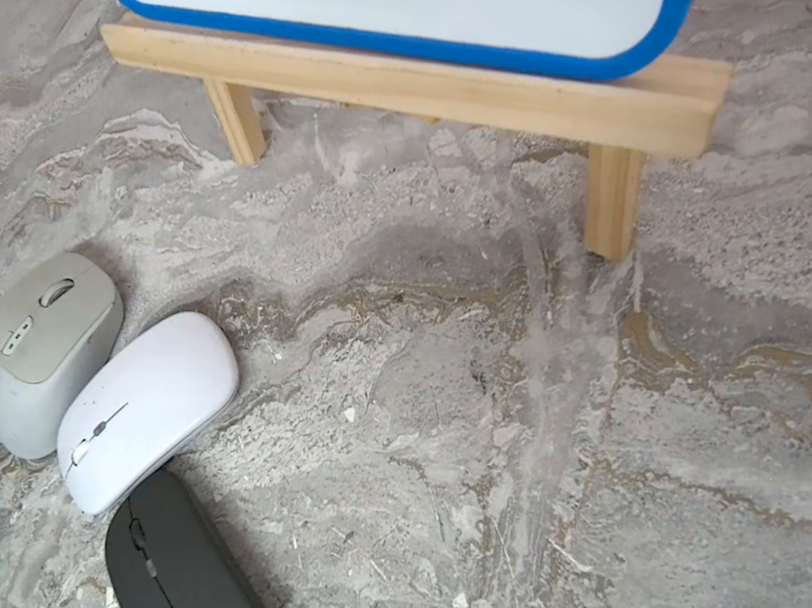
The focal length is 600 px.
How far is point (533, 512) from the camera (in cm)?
23.6
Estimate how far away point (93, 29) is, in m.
0.388
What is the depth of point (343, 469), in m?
0.271
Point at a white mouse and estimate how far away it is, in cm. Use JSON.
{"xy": [162, 387], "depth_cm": 28.8}
